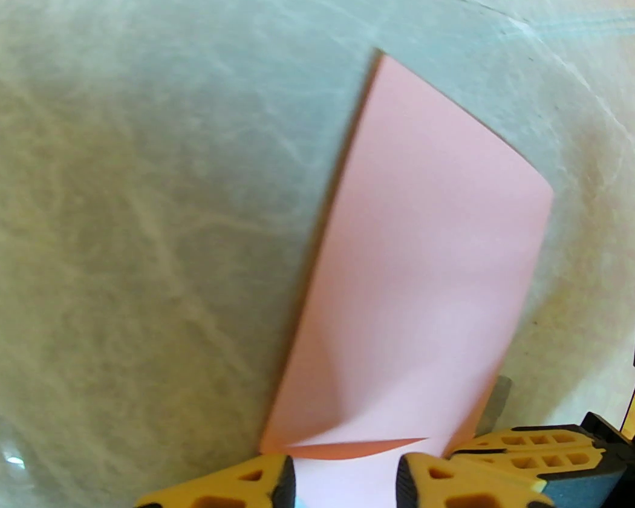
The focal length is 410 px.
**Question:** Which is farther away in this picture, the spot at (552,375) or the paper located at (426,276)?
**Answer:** spot at (552,375)

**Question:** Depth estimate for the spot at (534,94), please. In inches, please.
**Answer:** 5.1

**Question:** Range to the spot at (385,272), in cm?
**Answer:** 10.2

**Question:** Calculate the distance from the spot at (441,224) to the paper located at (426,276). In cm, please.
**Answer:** 1.5

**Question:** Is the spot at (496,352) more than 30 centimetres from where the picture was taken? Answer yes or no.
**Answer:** no

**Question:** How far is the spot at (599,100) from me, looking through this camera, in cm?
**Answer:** 17.3

